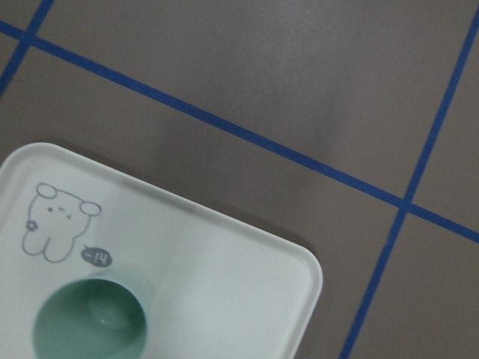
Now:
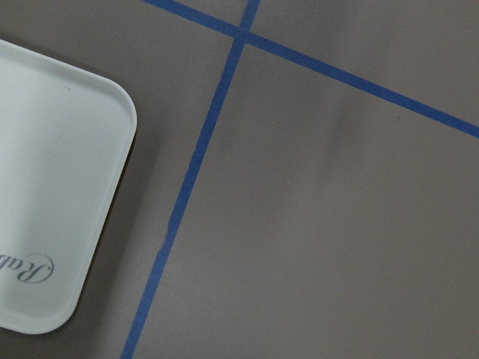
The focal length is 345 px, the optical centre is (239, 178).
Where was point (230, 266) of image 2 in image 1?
out of view
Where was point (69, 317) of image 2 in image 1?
out of view
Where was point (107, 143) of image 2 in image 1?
[290, 296]
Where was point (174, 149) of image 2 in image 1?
[343, 302]
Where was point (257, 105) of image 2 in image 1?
[414, 266]
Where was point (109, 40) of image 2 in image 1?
[297, 207]
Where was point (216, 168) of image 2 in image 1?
[378, 321]
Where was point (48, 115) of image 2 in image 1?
[243, 270]
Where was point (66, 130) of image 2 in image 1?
[257, 284]
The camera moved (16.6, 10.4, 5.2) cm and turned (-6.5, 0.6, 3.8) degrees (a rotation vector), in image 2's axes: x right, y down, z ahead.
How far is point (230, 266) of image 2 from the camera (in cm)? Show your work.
In image 1: out of view, so can't triangulate
Depth by eye ≈ 31.9 cm
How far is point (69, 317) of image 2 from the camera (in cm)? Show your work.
In image 1: out of view, so can't triangulate
Depth by eye ≈ 30.0 cm
